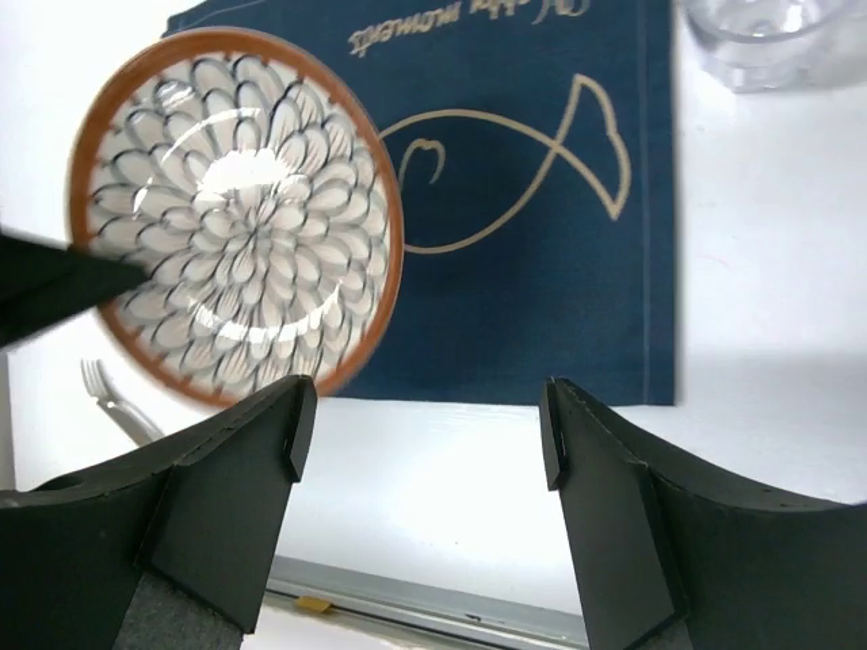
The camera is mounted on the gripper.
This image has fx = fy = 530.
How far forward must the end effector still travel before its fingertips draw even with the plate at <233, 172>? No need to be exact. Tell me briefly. 19 centimetres from the fingertips.
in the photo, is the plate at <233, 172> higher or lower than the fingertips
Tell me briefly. In the photo, the plate at <233, 172> appears higher than the fingertips.
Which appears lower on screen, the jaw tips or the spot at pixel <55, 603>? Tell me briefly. The spot at pixel <55, 603> is lower in the picture.
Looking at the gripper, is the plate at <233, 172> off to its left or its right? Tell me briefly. Left, no doubt.
